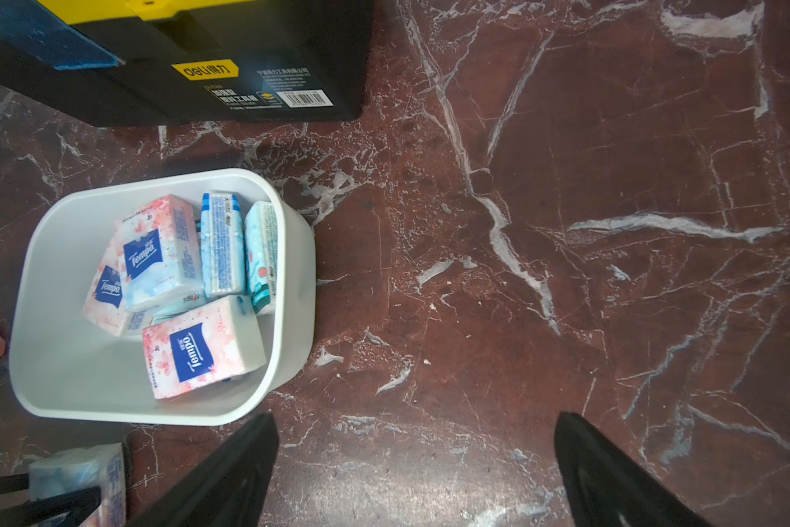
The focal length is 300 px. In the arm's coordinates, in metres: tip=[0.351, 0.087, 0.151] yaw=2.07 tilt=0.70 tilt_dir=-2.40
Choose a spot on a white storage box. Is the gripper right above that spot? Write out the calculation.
White storage box: pixel (77, 370)
Spot straight below the gripper: (450, 369)
Offset right in the image ≈ -0.327 m
Offset up in the image ≈ -0.009 m
Image right, in the arm's axes = (cos(yaw), sin(yaw)) = (cos(2.07), sin(2.07)) = (-0.479, 0.878)
Image up, in the arm's axes = (-sin(yaw), cos(yaw)) = (-0.878, -0.479)
Move = offset right × image right + offset up × image up = -0.327 × (-0.479, 0.878) + (-0.009) × (-0.878, -0.479) = (0.165, -0.283) m
Goal = tip + move = (0.351, 0.087) + (0.165, -0.283) = (0.516, -0.196) m
Distance to move = √(0.165² + (-0.283)²) = 0.328 m
Lined up (within 0.02 m)? 0.328 ≥ 0.02, so no
